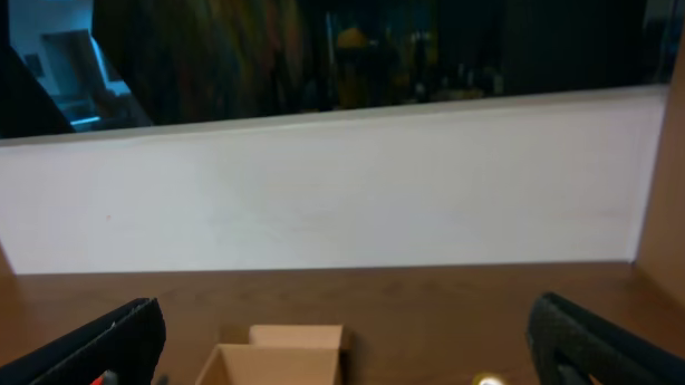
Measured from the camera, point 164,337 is 9.7 cm away.
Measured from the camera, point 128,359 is 8.0 cm away.
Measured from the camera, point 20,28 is 79.9 cm away.
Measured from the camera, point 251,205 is 87.4 cm away.
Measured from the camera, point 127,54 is 79.9 cm away.
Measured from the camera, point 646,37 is 69.6 cm away.
